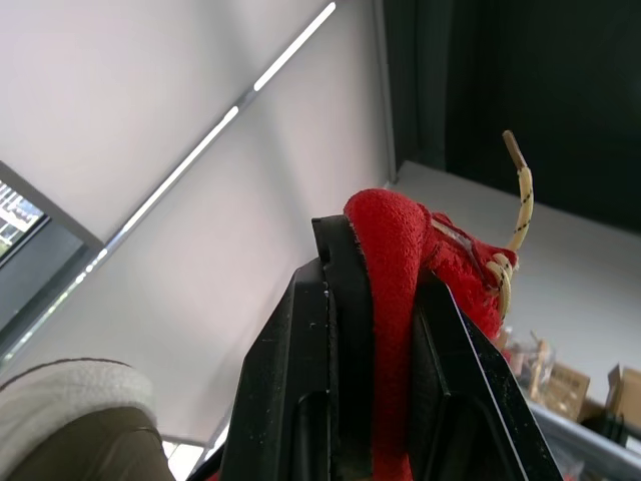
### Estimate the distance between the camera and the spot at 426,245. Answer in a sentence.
It's roughly 9.2 cm from the lens.

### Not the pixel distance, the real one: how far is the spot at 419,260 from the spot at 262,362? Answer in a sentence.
That's roughly 3.9 cm.

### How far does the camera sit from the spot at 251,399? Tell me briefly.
Close to 6.1 cm.

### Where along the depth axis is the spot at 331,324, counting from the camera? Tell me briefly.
Roughly 6.9 cm.

